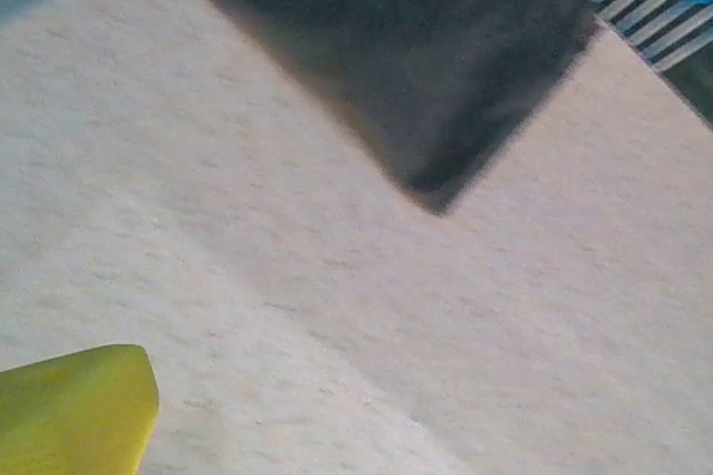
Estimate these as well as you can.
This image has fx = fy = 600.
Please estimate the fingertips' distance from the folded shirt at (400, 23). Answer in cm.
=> About 34.1 cm.
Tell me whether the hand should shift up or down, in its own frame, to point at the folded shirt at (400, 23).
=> Down.
